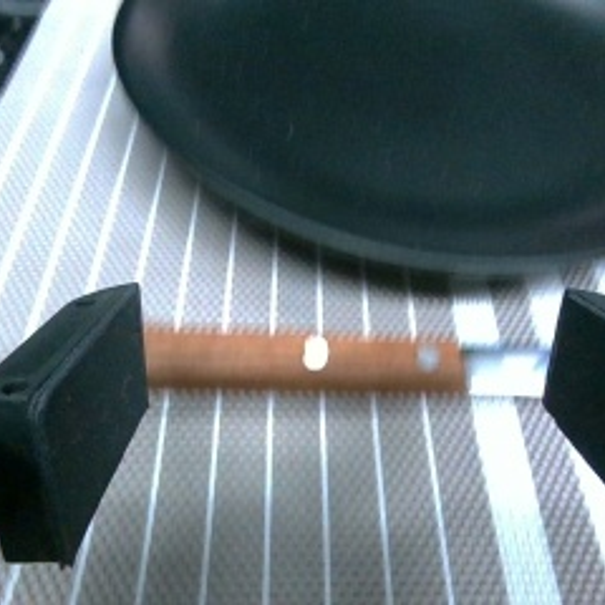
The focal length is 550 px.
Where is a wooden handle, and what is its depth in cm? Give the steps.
Position in the image: (195, 359)
Edge pixels: (304, 390), (305, 337)
Size in the image = √((305 − 304)² + (390 − 337)²) = 53 px
True size ≈ 1.3 cm
Depth = focal length × true size ÷ size in the image = 550 × 1.3 ÷ 53 = 13.5 cm
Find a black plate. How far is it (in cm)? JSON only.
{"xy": [465, 137], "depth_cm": 18.5}
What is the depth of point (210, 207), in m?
0.170
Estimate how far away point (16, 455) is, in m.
0.062
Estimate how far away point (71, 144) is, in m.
0.184
